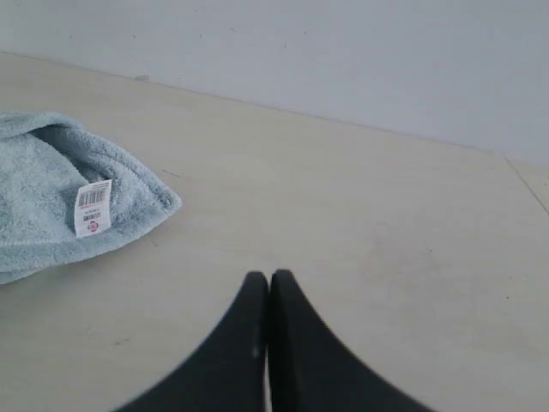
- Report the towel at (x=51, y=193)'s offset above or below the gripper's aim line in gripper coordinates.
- 7.3 centimeters down.
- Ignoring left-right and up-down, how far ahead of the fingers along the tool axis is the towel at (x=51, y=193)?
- 27.2 centimeters.
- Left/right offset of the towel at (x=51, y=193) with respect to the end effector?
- 20.3 centimeters left.
